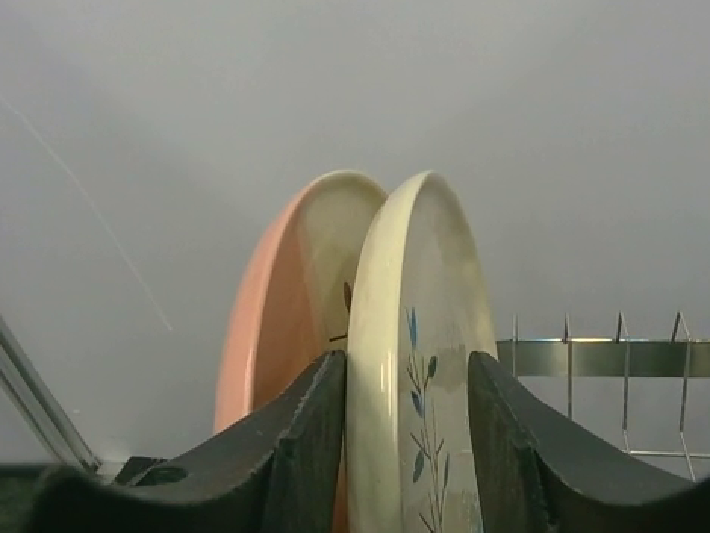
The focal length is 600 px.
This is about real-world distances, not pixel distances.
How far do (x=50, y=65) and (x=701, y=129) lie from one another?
0.515m

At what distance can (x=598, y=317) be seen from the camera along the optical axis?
20.27 inches

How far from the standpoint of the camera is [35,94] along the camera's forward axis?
0.537 metres

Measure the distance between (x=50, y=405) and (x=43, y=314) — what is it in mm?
159

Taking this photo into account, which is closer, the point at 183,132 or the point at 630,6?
the point at 630,6

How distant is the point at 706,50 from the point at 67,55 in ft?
1.590

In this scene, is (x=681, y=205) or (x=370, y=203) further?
(x=681, y=205)

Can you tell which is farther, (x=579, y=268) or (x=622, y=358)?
(x=579, y=268)

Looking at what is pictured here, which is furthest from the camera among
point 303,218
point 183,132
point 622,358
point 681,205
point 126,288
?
point 126,288

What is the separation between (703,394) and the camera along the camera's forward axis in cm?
53.2

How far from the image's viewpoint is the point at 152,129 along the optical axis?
0.526 meters

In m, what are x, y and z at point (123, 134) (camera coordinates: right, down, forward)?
(-0.199, -0.114, 0.537)

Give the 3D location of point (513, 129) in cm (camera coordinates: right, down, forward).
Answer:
(12.0, -10.3, 44.2)

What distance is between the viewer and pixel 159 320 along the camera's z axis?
2.172 feet

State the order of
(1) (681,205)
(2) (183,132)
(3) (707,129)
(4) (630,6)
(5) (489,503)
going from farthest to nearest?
(2) (183,132), (1) (681,205), (3) (707,129), (4) (630,6), (5) (489,503)

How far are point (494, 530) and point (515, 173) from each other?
392mm

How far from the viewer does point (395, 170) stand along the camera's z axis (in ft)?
1.597

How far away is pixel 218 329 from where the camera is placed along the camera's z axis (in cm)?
64.7

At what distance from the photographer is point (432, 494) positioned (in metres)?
0.173

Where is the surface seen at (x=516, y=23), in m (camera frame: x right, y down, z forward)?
(0.111, -0.166, 0.402)

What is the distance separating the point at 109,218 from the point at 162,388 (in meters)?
0.236

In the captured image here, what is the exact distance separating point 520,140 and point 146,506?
44.1 centimetres

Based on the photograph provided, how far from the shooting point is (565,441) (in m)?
0.085
